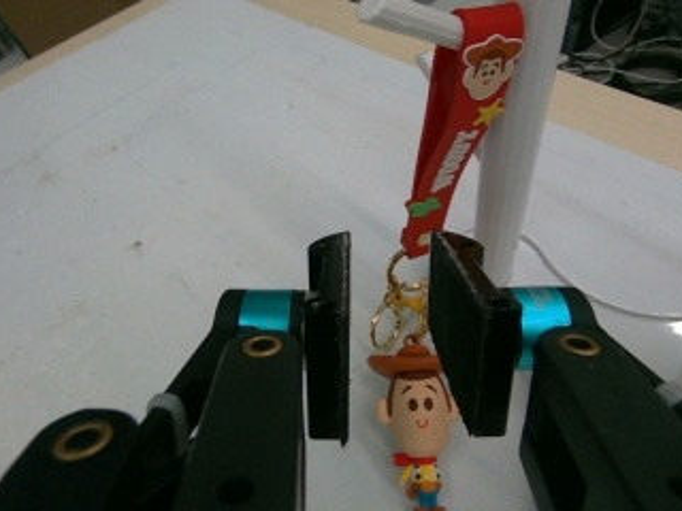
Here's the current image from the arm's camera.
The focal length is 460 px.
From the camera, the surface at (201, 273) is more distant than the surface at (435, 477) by 0.095 m.
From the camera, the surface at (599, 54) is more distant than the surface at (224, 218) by 1.053 m.
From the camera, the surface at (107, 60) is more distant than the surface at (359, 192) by 0.166 m.
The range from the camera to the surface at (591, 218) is 0.254 m.
